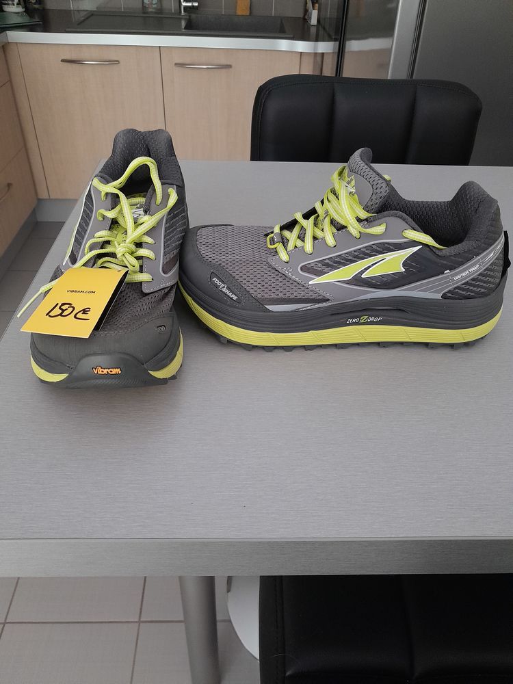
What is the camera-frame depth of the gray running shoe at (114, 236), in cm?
47.2
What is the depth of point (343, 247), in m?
0.396
